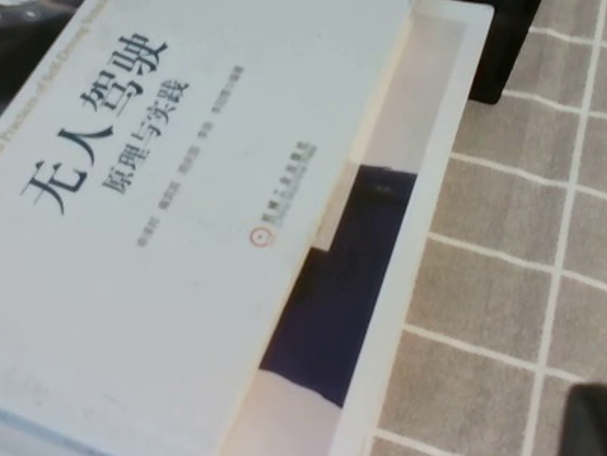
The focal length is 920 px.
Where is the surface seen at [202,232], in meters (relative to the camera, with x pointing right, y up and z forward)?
(-0.030, -0.001, 0.270)

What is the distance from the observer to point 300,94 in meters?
0.301

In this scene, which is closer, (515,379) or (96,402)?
(96,402)

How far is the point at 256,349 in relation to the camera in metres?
0.254

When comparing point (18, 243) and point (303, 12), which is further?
point (303, 12)

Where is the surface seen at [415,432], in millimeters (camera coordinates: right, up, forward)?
(37, -67, 307)

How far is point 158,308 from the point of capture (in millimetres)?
256

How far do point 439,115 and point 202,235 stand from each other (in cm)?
10.1

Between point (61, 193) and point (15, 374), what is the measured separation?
0.191ft

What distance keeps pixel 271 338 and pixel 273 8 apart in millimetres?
120

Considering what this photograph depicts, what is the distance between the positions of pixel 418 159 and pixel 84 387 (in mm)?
135

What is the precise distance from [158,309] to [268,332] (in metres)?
0.032

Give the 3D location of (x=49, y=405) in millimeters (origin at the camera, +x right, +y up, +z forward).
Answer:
(-66, -46, 237)

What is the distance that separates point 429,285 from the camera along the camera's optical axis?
0.337 m

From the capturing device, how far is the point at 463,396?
12.45 inches

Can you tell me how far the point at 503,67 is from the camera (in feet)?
1.199

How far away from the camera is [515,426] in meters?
0.312

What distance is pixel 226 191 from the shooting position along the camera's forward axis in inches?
10.97

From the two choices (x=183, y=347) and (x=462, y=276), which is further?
(x=462, y=276)

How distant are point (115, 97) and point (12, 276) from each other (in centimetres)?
7.0

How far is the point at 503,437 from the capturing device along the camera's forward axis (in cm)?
31.0
